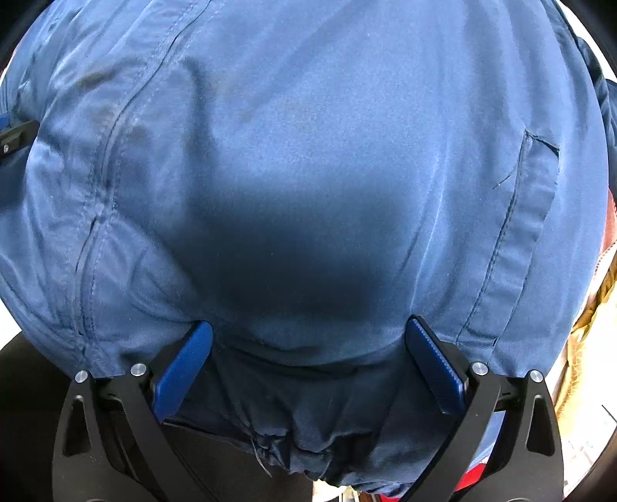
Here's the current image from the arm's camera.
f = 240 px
Q: What's the range from the camera to the point at (284, 172) in m? Tell me briefly.
A: It's 0.099 m away.
Q: How far does the camera sit from the point at (282, 135) in m? Tell me briefly.
A: 0.096 m from the camera.
Q: Depth reading at the point at (374, 102) in m? Tell me briefly.
A: The depth is 0.089 m.
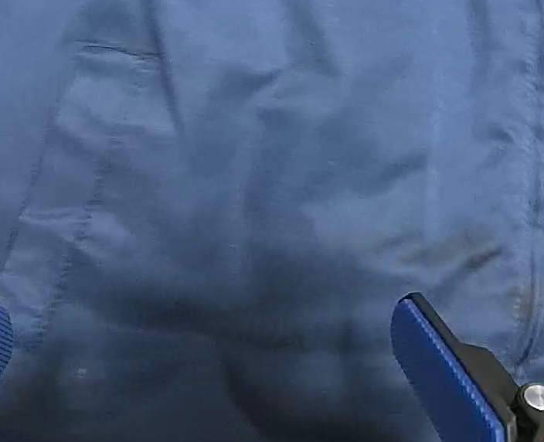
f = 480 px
Q: What's the range from the camera to the point at (451, 46) in m? Tell me briefly.
A: It's 0.207 m away.
Q: How far does the camera sit from the point at (511, 65) in m? Tell me briefly.
A: 0.210 m from the camera.
Q: Depth reading at the point at (528, 127) in m? Tell me briefly.
A: The depth is 0.213 m.
